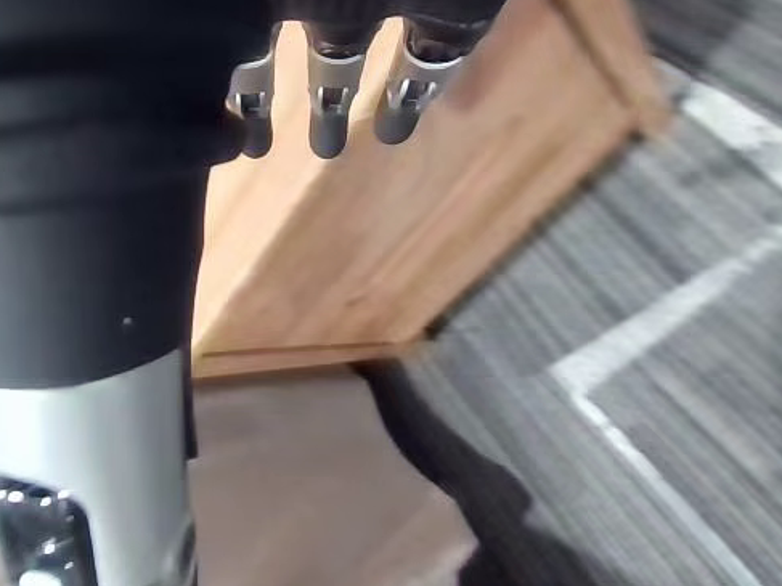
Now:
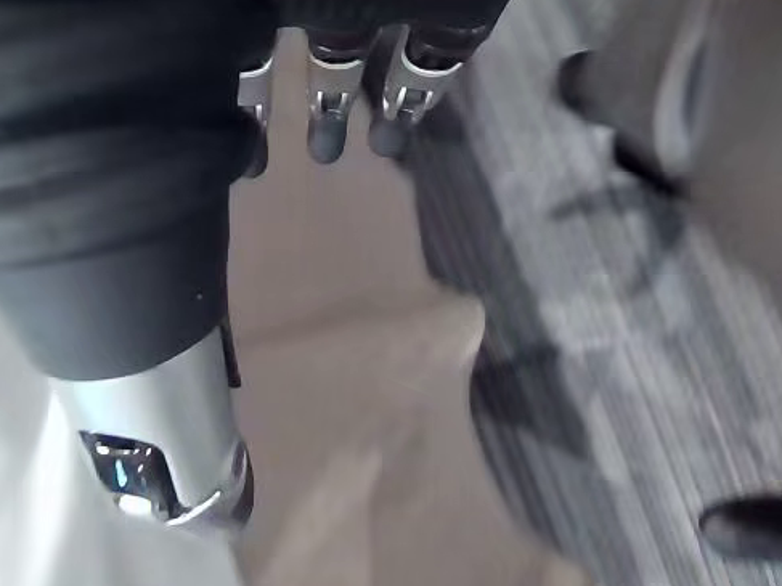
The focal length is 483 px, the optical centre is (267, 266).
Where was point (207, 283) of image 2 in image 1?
on the gripper
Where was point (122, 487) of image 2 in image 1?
on the gripper
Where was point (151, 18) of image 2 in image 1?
on the gripper
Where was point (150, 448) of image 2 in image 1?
on the gripper
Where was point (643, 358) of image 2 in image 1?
out of view
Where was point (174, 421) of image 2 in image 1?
on the gripper
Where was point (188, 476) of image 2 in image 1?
on the gripper
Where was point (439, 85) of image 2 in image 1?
on the gripper
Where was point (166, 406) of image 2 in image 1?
on the gripper
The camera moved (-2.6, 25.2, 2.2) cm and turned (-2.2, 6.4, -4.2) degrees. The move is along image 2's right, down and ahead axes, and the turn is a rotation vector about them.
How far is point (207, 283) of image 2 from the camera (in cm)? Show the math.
Same point in image 1: it moves with the camera, so can't triangulate
Estimated depth ~ 6.7 cm
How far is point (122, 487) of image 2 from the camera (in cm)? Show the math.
Same point in image 1: it moves with the camera, so can't triangulate
Estimated depth ~ 7.4 cm
